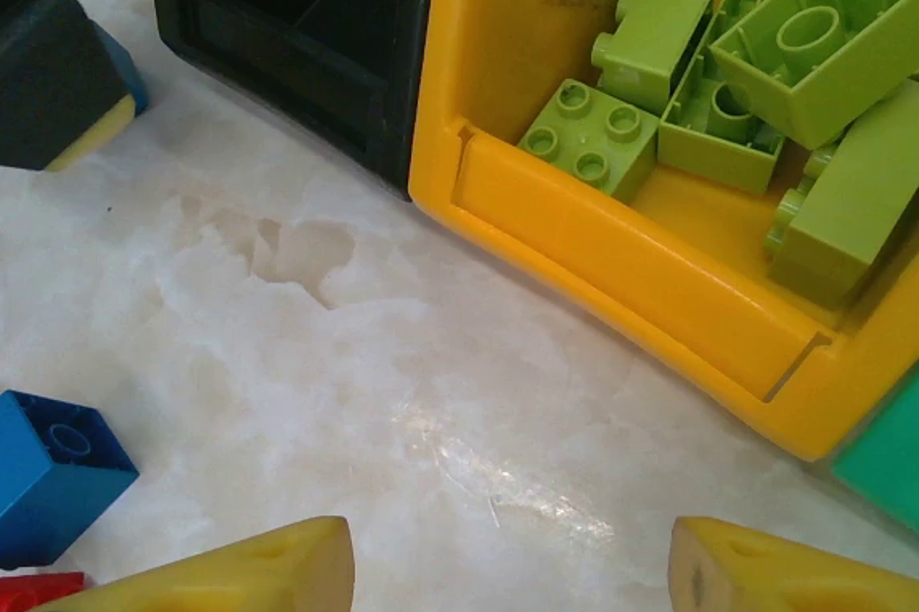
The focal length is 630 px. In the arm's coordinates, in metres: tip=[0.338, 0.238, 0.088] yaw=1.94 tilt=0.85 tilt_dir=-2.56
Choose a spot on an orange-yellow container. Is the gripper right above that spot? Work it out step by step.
Orange-yellow container: at (670, 267)
Going straight down, the gripper lands at: (579, 553)
Gap right in the picture ≈ 0.028 m
Gap up in the picture ≈ 0.056 m
Picture right, in the arm's axes = (cos(yaw), sin(yaw)) = (cos(1.94), sin(1.94)) = (-0.361, 0.933)
Picture up, in the arm's axes = (-sin(yaw), cos(yaw)) = (-0.933, -0.361)
Move = gap right · picture right + gap up · picture up = 0.028 · (-0.361, 0.933) + 0.056 · (-0.933, -0.361) = (-0.062, 0.006) m
New position = tip + move = (0.338, 0.238) + (-0.062, 0.006) = (0.276, 0.244) m
Distance to move = √((-0.062)² + 0.006²) = 0.062 m
Lined up (within 0.02 m)? 0.062 ≥ 0.02, so no
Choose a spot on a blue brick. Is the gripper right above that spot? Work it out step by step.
Blue brick: at (63, 468)
Going straight down, the gripper lands at: (579, 553)
Gap right in the picture ≈ -0.138 m
Gap up in the picture ≈ 0.021 m
Picture right, in the arm's axes = (cos(yaw), sin(yaw)) = (cos(1.94), sin(1.94)) = (-0.361, 0.933)
Picture up, in the arm's axes = (-sin(yaw), cos(yaw)) = (-0.933, -0.361)
Move = gap right · picture right + gap up · picture up = -0.138 · (-0.361, 0.933) + 0.021 · (-0.933, -0.361) = (0.030, -0.136) m
New position = tip + move = (0.338, 0.238) + (0.030, -0.136) = (0.368, 0.102) m
Distance to move = √(0.030² + (-0.136)²) = 0.139 m
Lined up (within 0.02 m)? 0.139 ≥ 0.02, so no
